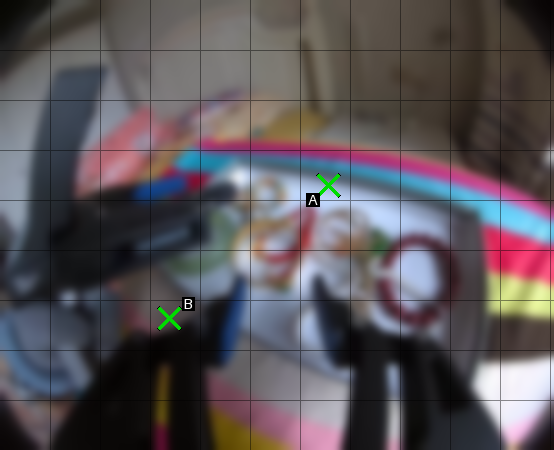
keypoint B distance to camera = 16.1 centimetres.
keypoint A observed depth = 22.1 centimetres.
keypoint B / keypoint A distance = 20.6 centimetres.
